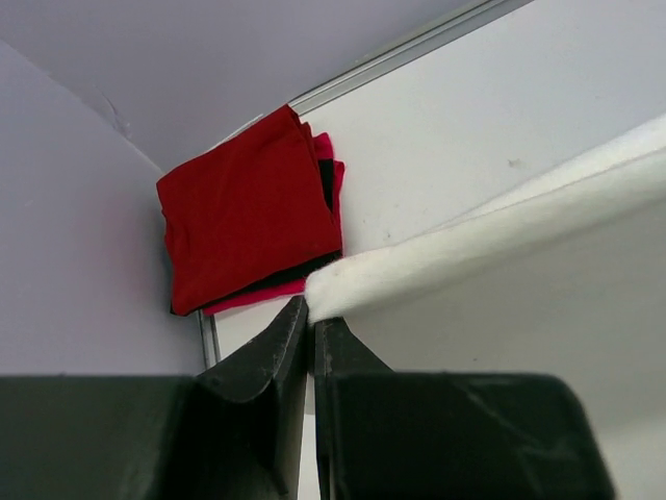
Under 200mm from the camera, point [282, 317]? Yes.
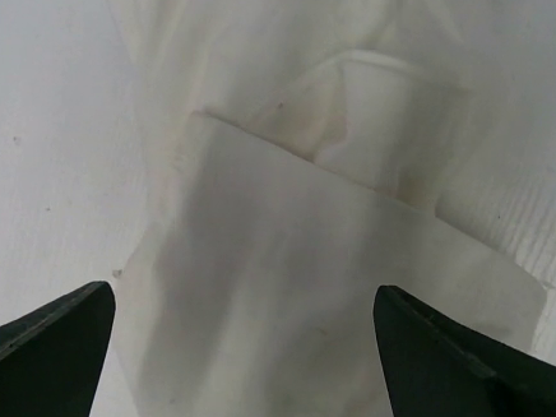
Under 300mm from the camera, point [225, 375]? Yes.
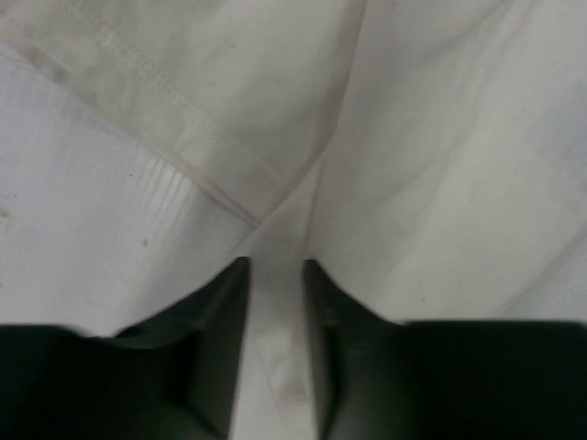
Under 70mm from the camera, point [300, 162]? No.
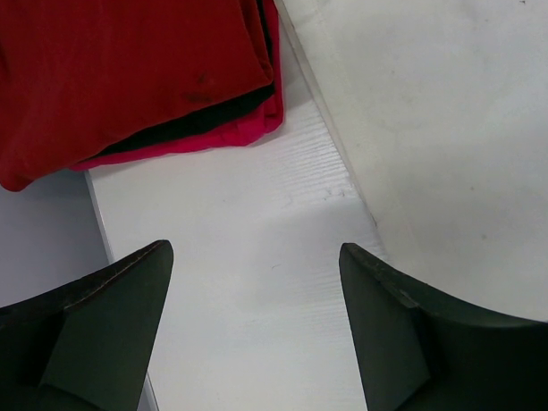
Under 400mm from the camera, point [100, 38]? Yes.
